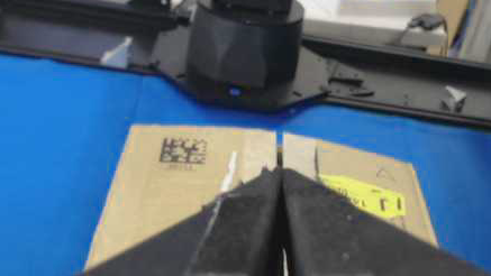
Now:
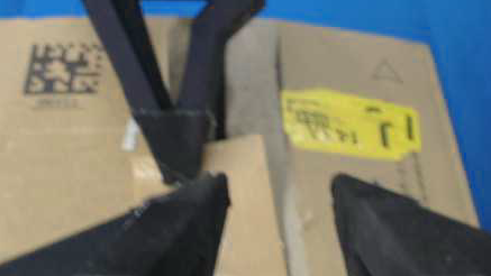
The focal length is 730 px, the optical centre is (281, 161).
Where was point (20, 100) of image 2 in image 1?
[157, 164]
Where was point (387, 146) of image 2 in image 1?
[384, 210]
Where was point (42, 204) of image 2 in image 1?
[172, 214]
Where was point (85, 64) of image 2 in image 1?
[196, 149]
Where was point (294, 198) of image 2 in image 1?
hidden
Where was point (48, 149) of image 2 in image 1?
[175, 189]
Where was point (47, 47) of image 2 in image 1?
[173, 140]
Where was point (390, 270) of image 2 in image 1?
on the gripper
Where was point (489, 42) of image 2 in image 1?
[464, 195]
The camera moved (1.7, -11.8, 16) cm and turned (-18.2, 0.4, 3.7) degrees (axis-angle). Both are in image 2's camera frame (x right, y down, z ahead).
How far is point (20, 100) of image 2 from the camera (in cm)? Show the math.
Same point in image 1: (157, 164)
Lens distortion: small
Without the rotation = (157, 164) rotated by (18.2, -0.4, -3.7) degrees = (138, -67)
Shift in y = -67 − 100 = -167 px
Pixels from centre = -67 − 161 = -228 px
Depth = (focal length × move down − pixels from centre × move ahead) ÷ shift = (730 × (-11.8) − (-228) × 16) ÷ (-167) = (-8614 − (-3648)) ÷ (-167) = -4966 ÷ (-167) = 29.7 cm
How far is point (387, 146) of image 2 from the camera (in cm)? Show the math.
Same point in image 1: (384, 210)
Lens distortion: small
Without the rotation = (384, 210) rotated by (18.2, -0.4, -3.7) degrees = (377, -33)
Shift in y = -33 − 146 = -179 px
Pixels from centre = -33 − 161 = -194 px
Depth = (focal length × move down − pixels from centre × move ahead) ÷ shift = (730 × (-11.8) − (-194) × 16) ÷ (-179) = (-8614 − (-3104)) ÷ (-179) = -5510 ÷ (-179) = 30.8 cm
